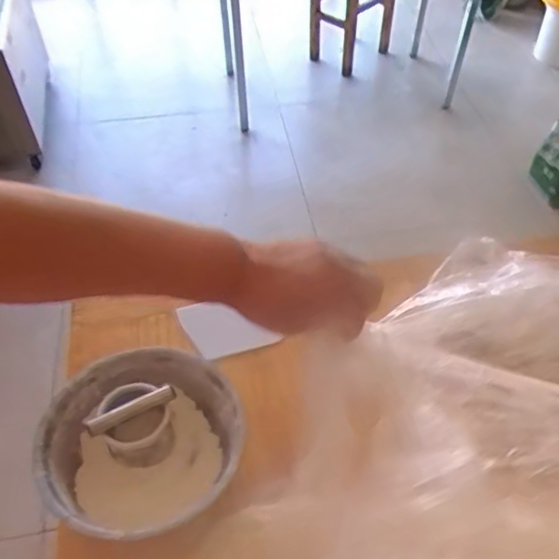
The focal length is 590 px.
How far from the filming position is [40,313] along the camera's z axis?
4.487 feet

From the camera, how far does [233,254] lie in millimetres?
433

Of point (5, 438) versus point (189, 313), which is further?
point (5, 438)

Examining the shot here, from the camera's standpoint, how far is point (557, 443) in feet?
1.296

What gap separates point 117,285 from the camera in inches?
16.41

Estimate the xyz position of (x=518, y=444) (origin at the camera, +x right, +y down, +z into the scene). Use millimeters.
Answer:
(166, 115, 395)

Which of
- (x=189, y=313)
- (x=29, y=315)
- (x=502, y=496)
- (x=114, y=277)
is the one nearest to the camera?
(x=502, y=496)

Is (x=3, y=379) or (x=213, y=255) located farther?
(x=3, y=379)

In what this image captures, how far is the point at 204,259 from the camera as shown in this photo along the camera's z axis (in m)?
0.428

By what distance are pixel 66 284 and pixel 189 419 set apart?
0.382 metres

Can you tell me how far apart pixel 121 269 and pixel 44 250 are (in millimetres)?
51

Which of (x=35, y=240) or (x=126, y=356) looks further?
(x=126, y=356)

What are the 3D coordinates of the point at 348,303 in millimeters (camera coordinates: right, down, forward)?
(51, 18, 430)

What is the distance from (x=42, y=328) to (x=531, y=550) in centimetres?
125.7

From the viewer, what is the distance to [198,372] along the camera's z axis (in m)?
0.716

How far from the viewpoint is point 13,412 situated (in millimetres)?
1488

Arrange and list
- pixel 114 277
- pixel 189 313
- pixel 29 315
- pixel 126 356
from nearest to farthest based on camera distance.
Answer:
pixel 114 277
pixel 126 356
pixel 189 313
pixel 29 315

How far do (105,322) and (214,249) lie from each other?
0.478 m

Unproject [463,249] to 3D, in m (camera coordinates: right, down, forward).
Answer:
(0.273, -0.043, 0.861)

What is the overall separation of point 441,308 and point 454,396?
35.3 centimetres

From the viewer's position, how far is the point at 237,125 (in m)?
2.781

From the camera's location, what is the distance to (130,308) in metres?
0.845

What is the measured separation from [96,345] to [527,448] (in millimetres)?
653
